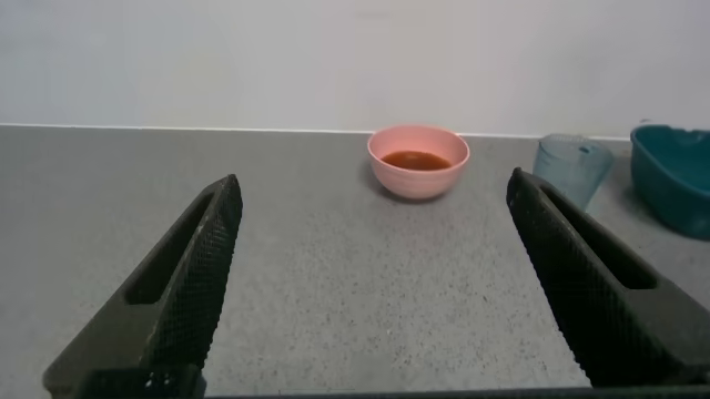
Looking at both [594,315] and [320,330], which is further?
[320,330]

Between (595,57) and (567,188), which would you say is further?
(595,57)

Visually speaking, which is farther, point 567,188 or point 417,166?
point 417,166

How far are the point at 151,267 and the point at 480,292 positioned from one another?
0.385m

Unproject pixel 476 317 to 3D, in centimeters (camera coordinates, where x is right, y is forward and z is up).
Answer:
(13.5, 37.5, -12.5)

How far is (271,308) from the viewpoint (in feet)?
1.271

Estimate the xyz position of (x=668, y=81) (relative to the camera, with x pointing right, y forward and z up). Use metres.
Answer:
(0.563, 0.623, 0.205)

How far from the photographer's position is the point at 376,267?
0.434 m

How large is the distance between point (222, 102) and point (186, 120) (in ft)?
0.309

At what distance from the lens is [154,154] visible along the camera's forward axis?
0.668m

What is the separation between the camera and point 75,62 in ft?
2.308

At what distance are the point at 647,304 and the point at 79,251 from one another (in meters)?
0.569

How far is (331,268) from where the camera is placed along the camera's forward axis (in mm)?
433

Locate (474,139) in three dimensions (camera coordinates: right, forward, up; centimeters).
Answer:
(24.6, 69.9, 11.5)

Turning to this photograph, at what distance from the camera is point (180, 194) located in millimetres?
562

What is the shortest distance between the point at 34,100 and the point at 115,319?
0.956 metres

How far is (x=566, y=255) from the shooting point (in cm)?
9.0

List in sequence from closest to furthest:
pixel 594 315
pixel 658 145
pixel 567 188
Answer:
pixel 594 315, pixel 567 188, pixel 658 145

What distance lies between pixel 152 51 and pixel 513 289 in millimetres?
733

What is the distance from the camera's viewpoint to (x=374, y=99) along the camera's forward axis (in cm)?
68.9

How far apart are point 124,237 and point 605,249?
1.779ft

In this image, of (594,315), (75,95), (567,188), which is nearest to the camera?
(594,315)

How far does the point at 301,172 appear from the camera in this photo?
60.9 centimetres
